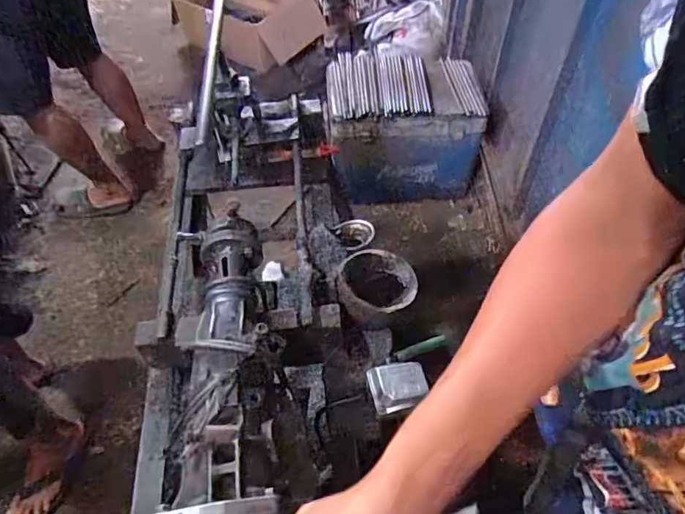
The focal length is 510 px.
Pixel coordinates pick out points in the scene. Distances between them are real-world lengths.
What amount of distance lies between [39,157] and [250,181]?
138.7 centimetres

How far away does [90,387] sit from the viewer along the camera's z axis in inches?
61.10

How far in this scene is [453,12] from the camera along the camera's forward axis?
2.22 meters

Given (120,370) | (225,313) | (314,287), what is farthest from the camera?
(120,370)

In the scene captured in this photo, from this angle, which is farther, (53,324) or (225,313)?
(53,324)

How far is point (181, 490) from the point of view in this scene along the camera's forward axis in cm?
60.0

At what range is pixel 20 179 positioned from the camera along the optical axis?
6.623 feet

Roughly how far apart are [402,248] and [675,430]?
1.67 m

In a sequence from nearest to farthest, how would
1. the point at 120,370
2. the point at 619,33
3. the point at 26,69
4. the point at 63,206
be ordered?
the point at 619,33 < the point at 120,370 < the point at 26,69 < the point at 63,206

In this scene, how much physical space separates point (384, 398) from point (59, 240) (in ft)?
4.96

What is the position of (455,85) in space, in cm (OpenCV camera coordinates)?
(36.9, -55.3, 166.9)

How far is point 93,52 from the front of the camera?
185.9cm

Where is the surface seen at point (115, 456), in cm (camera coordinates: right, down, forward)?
(-63.1, 56.0, 146.9)

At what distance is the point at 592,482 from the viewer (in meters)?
0.46

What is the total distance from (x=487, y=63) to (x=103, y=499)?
5.583ft

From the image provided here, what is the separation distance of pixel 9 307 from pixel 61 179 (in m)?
0.63

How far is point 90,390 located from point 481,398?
150.0 centimetres

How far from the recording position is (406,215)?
1.93m

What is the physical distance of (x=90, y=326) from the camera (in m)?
1.70

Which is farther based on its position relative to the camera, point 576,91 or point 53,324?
point 53,324

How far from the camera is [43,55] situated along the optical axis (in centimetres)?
182.9

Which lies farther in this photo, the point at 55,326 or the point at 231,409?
the point at 55,326

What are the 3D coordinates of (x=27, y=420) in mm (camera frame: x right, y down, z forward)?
(-860, 453, 1463)
